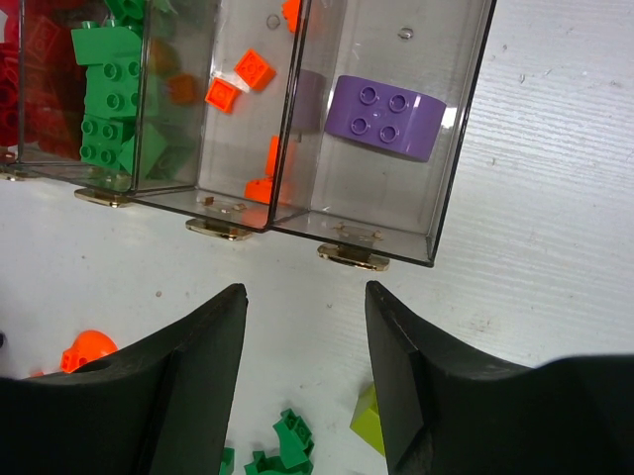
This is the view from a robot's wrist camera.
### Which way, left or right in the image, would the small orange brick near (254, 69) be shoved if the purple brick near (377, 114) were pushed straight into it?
Left

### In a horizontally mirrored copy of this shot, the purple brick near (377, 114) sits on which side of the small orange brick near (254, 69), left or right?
Left

